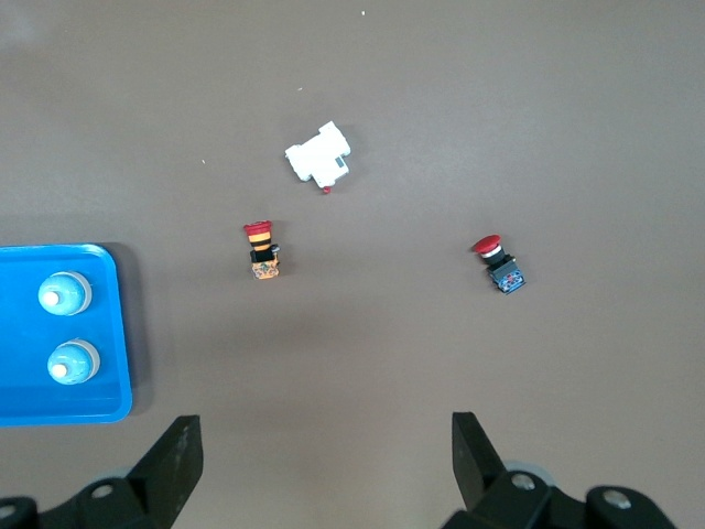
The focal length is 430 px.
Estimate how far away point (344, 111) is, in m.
0.58
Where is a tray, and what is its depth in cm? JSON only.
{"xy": [33, 399], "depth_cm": 64.6}
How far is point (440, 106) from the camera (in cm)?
57.5
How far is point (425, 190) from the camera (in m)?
0.59
